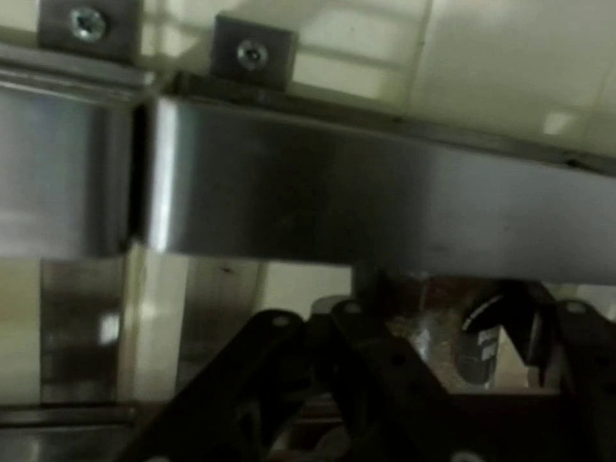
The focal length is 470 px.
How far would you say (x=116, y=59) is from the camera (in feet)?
0.459

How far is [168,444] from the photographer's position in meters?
0.082

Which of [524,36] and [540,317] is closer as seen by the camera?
[540,317]

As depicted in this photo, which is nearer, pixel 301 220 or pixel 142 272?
pixel 301 220

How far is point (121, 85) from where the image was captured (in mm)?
140

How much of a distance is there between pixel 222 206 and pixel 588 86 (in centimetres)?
17.0

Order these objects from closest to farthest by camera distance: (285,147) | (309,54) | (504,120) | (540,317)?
(285,147) < (540,317) < (309,54) < (504,120)

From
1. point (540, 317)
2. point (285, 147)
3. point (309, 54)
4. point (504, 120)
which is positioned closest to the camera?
point (285, 147)

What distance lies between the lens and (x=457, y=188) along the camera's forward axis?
0.085m

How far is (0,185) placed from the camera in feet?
0.227

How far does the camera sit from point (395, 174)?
0.082 metres

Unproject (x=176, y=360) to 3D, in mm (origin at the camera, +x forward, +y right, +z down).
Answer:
(182, -49, 49)

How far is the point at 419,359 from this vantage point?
0.094 m

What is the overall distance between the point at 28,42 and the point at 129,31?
27 millimetres

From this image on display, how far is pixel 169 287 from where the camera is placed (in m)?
0.171

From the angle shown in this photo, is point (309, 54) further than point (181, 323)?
No

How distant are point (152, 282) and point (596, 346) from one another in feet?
0.449

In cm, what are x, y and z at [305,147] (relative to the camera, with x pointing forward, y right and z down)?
(7.7, 0.0, -1.4)

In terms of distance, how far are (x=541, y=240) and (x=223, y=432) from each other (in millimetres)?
72

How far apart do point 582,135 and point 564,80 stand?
2.6 cm

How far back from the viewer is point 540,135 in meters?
0.183

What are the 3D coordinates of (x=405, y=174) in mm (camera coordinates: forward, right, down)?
(82, 17, -10)

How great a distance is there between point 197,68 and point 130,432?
0.133 metres
